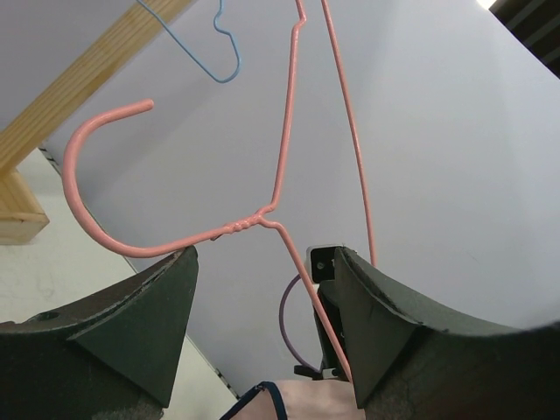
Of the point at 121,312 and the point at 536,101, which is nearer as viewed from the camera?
the point at 121,312

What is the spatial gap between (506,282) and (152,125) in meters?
0.83

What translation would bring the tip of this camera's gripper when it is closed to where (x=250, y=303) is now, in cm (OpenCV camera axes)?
(-5.5, 17.7, 59.8)

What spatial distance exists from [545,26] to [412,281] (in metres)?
1.96

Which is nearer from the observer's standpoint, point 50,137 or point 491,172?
point 491,172

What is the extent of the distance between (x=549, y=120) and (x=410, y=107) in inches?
10.98

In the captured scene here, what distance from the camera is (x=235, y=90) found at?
74.9cm

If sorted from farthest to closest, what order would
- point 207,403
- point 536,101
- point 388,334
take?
point 536,101
point 207,403
point 388,334

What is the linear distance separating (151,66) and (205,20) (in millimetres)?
156

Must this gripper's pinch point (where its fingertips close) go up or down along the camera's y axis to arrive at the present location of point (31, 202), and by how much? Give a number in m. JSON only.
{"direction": "up", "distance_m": 0.034}

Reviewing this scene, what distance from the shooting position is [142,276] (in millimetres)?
106

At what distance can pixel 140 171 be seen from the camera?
77.1cm

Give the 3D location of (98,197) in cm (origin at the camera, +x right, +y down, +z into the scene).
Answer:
(-41.0, -3.8, 78.0)

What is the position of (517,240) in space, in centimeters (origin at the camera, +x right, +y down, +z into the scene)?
(49.1, 5.4, 69.9)

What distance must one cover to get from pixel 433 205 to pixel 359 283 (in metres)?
0.68

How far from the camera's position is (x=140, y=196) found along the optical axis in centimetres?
77.1

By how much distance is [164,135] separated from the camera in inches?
30.11

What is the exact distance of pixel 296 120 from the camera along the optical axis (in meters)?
0.74

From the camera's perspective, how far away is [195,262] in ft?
0.48

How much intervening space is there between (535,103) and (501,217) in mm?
243

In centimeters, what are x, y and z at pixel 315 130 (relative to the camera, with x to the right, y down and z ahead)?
(8.0, -17.8, 73.7)

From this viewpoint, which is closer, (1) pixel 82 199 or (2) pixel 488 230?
(2) pixel 488 230

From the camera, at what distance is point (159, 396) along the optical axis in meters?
0.10

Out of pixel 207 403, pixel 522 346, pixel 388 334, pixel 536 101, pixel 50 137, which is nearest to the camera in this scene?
pixel 522 346

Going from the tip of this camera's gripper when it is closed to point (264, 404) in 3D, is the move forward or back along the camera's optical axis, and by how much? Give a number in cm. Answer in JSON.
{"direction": "forward", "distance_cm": 13.9}

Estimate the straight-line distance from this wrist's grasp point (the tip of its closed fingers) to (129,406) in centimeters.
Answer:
7.9

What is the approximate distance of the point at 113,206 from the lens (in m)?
0.78
